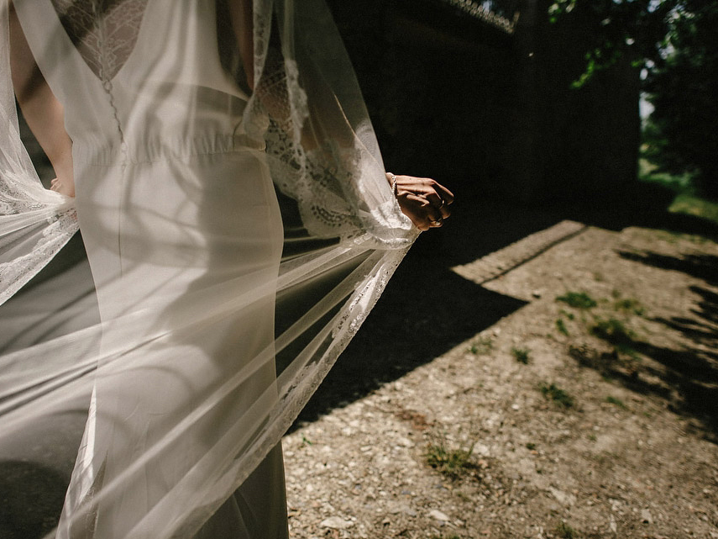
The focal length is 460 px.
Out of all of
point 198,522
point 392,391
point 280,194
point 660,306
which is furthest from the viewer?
point 660,306

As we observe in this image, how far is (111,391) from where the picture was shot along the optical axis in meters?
0.99

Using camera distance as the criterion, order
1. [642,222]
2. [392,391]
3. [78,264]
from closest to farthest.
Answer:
[78,264]
[392,391]
[642,222]

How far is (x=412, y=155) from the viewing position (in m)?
7.12

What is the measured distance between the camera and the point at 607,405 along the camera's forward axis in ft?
10.1

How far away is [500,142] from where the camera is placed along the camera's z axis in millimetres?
9128

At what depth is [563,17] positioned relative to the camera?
616cm

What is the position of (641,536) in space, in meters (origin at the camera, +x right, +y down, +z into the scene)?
(1.28, 1.21, 2.07)

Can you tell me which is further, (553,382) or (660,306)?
(660,306)

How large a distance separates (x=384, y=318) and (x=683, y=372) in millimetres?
2432

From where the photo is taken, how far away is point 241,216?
1.03 m

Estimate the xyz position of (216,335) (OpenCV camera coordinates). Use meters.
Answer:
(-0.31, 0.14, 1.01)

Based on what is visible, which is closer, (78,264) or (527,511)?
(78,264)

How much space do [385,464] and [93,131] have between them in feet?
6.62

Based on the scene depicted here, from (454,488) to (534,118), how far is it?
8.11 meters

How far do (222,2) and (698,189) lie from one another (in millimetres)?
18379

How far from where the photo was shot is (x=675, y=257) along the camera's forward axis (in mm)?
7102

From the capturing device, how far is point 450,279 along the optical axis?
5.06 m

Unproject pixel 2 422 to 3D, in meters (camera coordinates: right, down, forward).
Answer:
(-0.83, 0.36, 1.07)

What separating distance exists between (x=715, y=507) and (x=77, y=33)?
3190mm

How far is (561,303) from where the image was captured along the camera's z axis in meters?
4.78

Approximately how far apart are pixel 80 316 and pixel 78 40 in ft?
2.51
